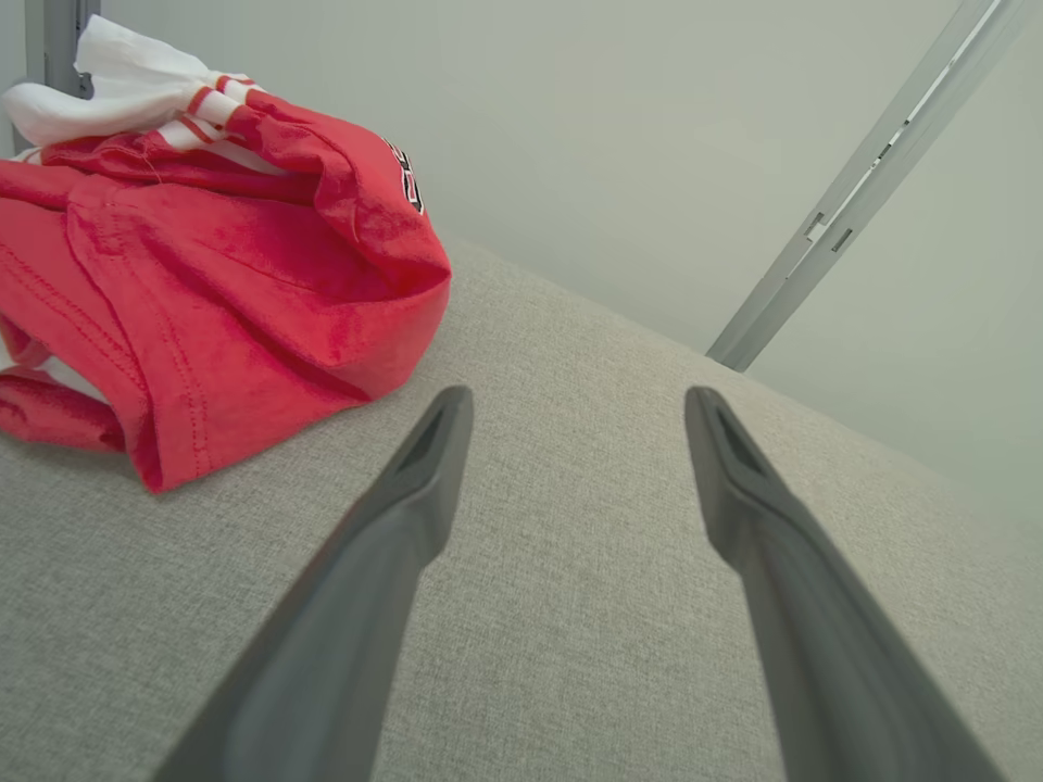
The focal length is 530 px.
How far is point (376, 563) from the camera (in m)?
0.069
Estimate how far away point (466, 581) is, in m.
0.218
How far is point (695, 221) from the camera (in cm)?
72.1
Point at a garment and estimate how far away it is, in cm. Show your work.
Position in the image: (186, 272)
Endpoints: (78, 50), (261, 451)
Size in pixels = √((261 − 78)² + (451 − 50)²) = 441 px
Real size ≈ 18.6 cm
Distance from the camera = focal length × real size ÷ size in pixels = 530 × 18.6 ÷ 441 = 22.4 cm
